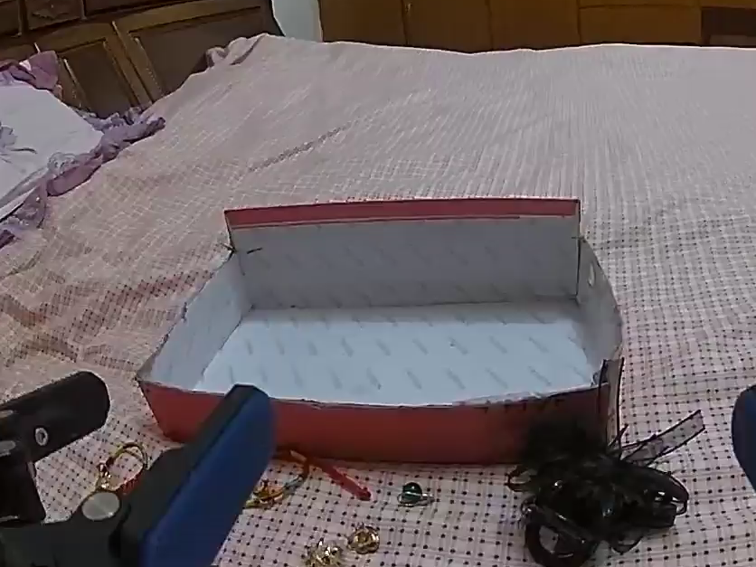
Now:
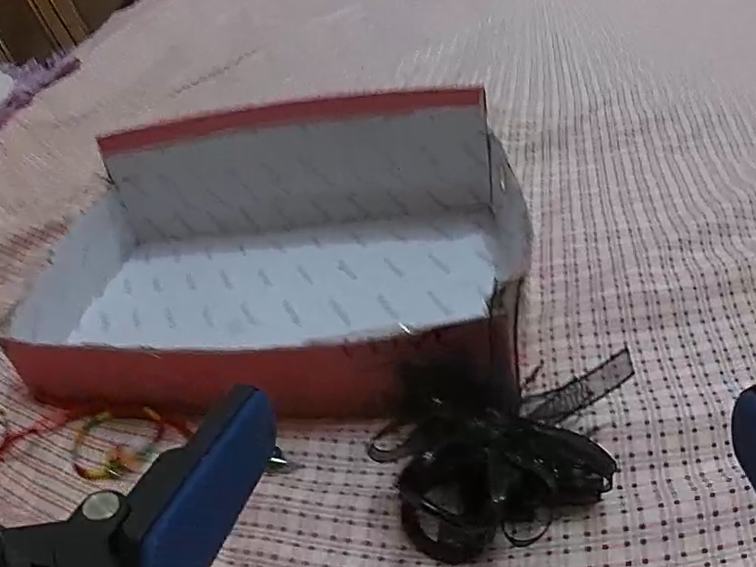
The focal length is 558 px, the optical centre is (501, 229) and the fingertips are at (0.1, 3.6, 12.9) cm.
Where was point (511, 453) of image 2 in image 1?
[614, 485]
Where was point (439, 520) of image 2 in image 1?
[556, 538]
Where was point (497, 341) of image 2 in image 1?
[602, 406]
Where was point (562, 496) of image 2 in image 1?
[646, 520]
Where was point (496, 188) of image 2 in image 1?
[582, 283]
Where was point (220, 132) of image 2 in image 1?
[343, 219]
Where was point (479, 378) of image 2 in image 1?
[589, 433]
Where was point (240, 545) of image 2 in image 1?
[387, 560]
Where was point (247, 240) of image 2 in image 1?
[361, 313]
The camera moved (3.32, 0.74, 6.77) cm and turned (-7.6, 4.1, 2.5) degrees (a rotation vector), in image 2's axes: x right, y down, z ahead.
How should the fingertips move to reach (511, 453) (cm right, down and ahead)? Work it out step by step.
Same point in image 1: (614, 485)
Lens distortion: too large to triangulate
Depth ≈ 16.7 cm
Right of the camera ≈ 0.3 cm
Down from the camera ≈ 7.1 cm
From the fingertips = (right, down, depth) − fingertips = (0.3, 7.1, 16.7) − (0.1, 3.6, 12.9) = (0.2, 3.5, 3.8) cm
If I closed now, would that point be between the fingertips? no
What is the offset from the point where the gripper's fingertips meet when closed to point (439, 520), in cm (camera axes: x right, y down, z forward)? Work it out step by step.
Same point in image 1: (556, 538)
Lens distortion: too large to triangulate
Depth ≈ 16.1 cm
Right of the camera ≈ -2.0 cm
Down from the camera ≈ 9.4 cm
From the fingertips = (right, down, depth) − fingertips = (-2.0, 9.4, 16.1) − (0.1, 3.6, 12.9) = (-2.1, 5.8, 3.2) cm
If I closed now, would that point be between the fingertips? no
